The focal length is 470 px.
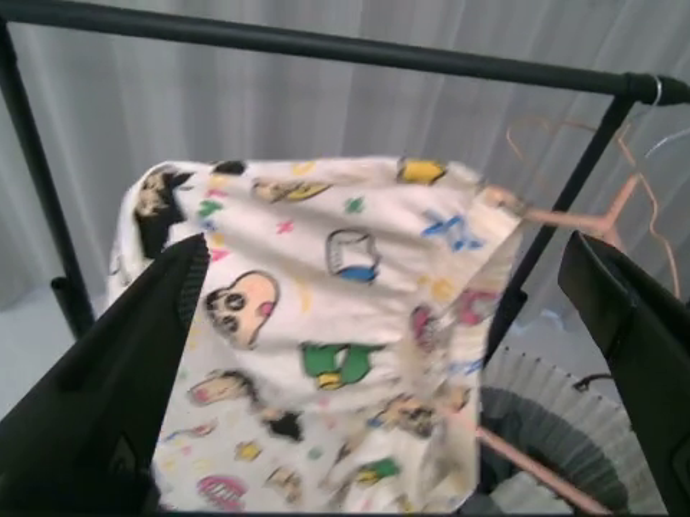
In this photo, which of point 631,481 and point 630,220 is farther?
point 630,220

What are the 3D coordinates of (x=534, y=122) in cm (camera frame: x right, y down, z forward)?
(49.8, -35.7, 122.1)

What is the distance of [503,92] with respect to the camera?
1.140m

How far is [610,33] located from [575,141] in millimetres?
274

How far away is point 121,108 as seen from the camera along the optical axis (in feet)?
3.638

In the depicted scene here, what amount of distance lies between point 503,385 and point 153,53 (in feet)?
3.725

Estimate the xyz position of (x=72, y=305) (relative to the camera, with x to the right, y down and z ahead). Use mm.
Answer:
(-408, 71, 695)

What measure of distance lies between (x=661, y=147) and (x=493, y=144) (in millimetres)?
468

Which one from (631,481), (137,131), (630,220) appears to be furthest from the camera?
(630,220)

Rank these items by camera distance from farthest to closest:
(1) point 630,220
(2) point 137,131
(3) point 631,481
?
(1) point 630,220 → (2) point 137,131 → (3) point 631,481

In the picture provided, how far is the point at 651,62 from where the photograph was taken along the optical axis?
1.114 metres

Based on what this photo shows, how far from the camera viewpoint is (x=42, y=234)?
1307 millimetres

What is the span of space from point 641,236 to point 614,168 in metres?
0.344

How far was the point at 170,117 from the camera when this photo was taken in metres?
1.129

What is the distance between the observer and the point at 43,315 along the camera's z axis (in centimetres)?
147.2

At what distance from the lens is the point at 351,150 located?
1.225 m

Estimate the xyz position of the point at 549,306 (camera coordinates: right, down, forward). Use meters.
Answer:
(0.779, 0.185, 1.760)

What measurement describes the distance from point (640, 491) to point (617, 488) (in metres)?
0.070

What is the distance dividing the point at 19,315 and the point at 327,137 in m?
1.124

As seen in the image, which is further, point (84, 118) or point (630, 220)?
point (630, 220)

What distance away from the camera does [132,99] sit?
1.096m

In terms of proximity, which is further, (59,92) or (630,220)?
(630,220)

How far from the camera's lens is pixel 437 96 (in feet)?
3.724
